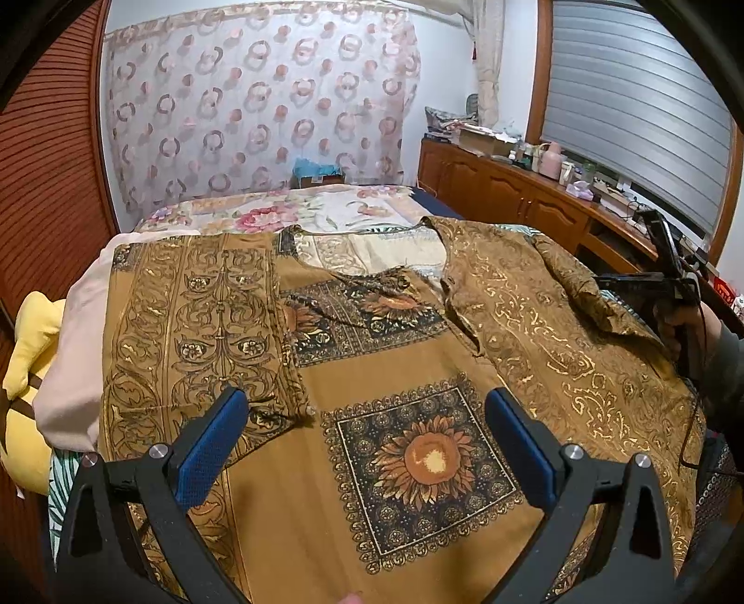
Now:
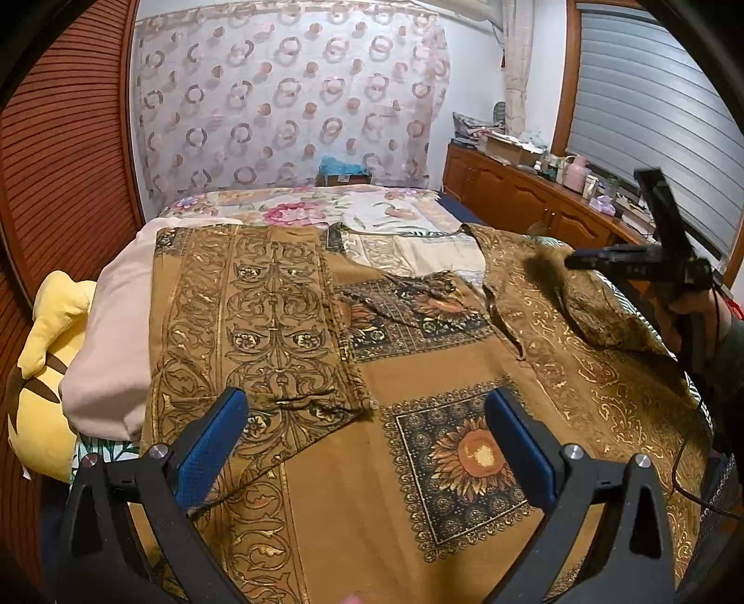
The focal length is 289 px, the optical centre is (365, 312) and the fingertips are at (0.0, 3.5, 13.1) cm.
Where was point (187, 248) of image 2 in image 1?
[140, 263]
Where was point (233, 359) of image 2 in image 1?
[179, 370]
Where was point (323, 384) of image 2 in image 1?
[264, 391]
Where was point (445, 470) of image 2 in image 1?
[389, 478]
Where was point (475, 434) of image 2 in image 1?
[425, 438]
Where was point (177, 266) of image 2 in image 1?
[129, 281]
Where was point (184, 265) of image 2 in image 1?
[136, 280]
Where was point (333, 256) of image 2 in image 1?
[284, 260]
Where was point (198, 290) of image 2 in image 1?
[147, 303]
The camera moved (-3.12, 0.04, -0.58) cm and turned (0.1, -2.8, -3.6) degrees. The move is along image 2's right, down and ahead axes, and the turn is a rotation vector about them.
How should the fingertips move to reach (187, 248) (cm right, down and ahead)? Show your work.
Match in image 1: (140, 263)
Lens distortion: too large to triangulate
Estimated depth ≈ 20.6 cm
Right of the camera ≈ -15.0 cm
Down from the camera ≈ -5.4 cm
Offset = (right, down, depth) - fingertips = (-15.0, -5.4, 20.6) - (0.0, 3.5, 13.1) = (-15.0, -8.9, 7.5) cm
Would closing now pinch that exact spot? no
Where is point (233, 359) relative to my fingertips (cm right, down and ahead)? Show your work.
Match in image 1: (179, 370)
Lens distortion: too large to triangulate
Estimated depth ≈ 16.8 cm
Right of the camera ≈ -8.4 cm
Down from the camera ≈ 3.0 cm
Offset = (right, down, depth) - fingertips = (-8.4, 3.0, 16.8) - (0.0, 3.5, 13.1) = (-8.4, -0.5, 3.7) cm
Would closing now pinch that exact spot? no
